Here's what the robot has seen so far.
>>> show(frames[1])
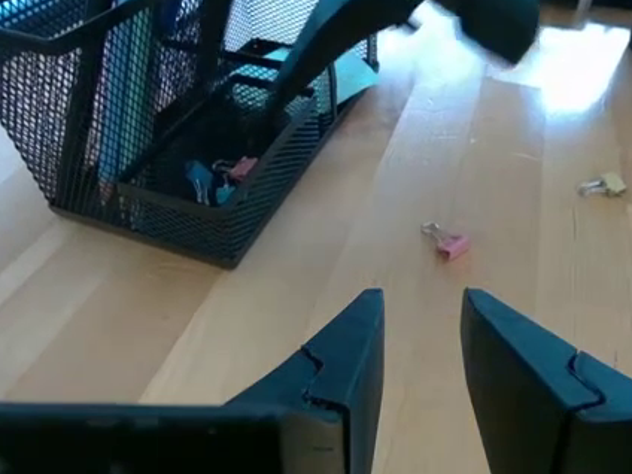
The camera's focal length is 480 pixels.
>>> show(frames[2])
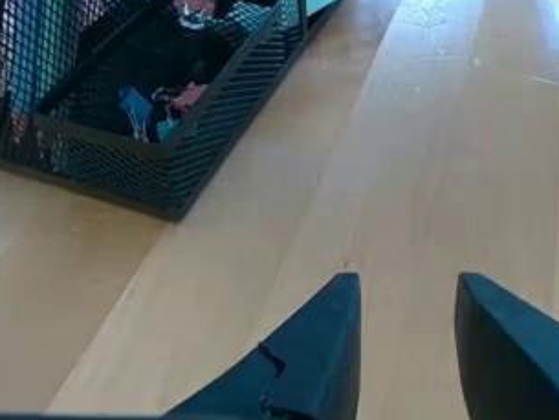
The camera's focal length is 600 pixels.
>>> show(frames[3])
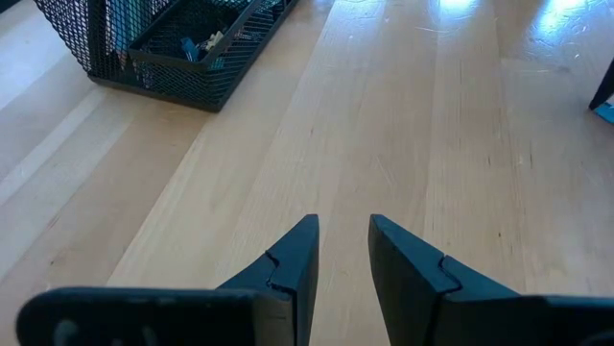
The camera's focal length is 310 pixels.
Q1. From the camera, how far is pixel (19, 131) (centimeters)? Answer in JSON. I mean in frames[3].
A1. {"result_cm": 19.8}

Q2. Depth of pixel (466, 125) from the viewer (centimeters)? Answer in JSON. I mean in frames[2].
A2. {"result_cm": 25.5}

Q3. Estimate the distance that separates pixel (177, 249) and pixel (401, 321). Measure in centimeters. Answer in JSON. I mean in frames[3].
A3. {"result_cm": 11.5}

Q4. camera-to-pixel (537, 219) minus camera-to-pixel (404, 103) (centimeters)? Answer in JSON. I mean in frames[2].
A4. {"result_cm": -5.1}

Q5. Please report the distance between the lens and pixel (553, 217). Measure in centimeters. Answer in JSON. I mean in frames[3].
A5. {"result_cm": 15.8}

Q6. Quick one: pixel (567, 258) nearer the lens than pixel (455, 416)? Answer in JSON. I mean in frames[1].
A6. {"result": false}

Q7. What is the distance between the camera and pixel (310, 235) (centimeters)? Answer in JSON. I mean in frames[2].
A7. {"result_cm": 21.9}

